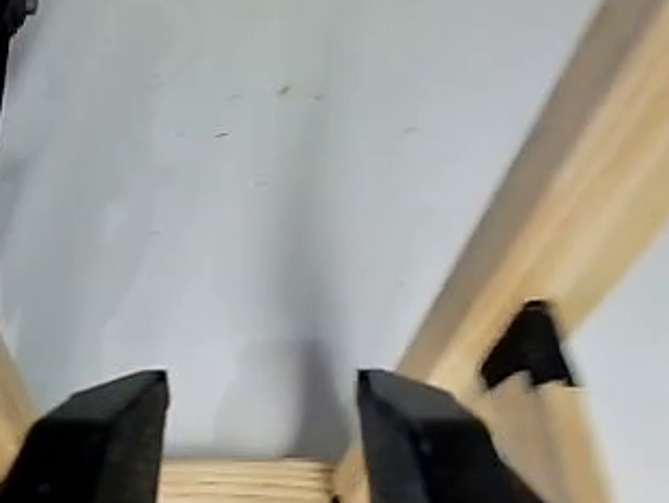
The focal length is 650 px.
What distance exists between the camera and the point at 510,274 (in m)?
0.153

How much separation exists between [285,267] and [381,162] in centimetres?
10.1

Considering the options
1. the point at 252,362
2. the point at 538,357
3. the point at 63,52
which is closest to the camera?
the point at 538,357

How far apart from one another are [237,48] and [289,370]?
22.9 cm

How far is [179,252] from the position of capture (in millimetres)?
329

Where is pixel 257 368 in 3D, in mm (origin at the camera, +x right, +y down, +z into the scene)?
(-36, 55, 299)

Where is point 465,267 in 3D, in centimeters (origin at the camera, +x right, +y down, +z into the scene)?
(3.2, 0.4, 16.5)

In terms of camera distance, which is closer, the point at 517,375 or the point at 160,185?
the point at 517,375

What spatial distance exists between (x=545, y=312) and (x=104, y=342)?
0.676ft

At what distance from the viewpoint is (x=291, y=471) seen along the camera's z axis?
0.256 meters

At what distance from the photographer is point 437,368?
0.174 meters

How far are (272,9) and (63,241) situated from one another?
0.232m

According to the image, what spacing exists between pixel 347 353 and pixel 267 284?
0.054 meters

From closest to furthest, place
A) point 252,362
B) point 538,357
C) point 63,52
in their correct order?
point 538,357
point 252,362
point 63,52

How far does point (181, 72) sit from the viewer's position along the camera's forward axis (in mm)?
410

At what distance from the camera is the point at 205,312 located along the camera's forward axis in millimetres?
311

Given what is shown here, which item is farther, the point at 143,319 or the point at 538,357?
the point at 143,319

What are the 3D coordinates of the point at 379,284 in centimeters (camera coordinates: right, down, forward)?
(2.3, 1.8, 34.4)

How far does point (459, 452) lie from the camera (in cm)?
7.1

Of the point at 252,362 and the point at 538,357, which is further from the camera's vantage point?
the point at 252,362

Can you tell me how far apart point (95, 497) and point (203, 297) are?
25.6cm

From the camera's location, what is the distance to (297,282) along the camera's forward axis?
0.334m

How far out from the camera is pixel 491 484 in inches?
2.66
